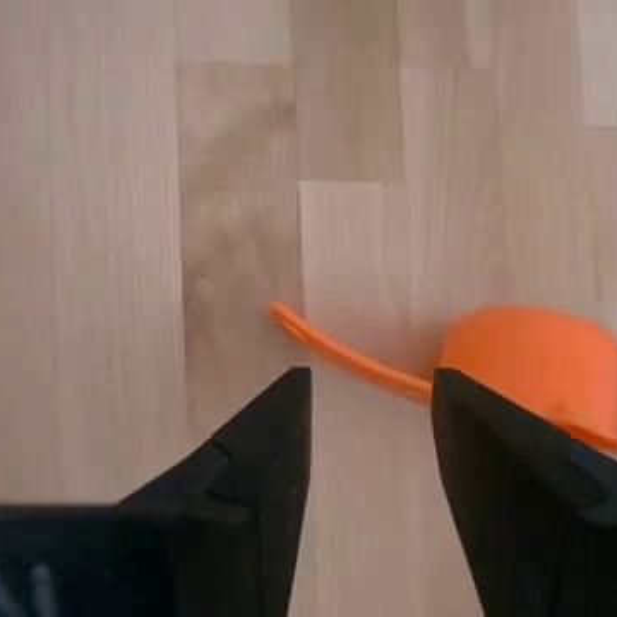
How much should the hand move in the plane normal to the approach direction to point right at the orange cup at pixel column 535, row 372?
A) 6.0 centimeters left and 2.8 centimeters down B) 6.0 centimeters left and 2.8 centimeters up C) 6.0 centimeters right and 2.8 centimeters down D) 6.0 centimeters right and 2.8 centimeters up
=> C) 6.0 centimeters right and 2.8 centimeters down
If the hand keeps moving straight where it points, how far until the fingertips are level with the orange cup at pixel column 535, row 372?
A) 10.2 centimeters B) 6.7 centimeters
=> B) 6.7 centimeters
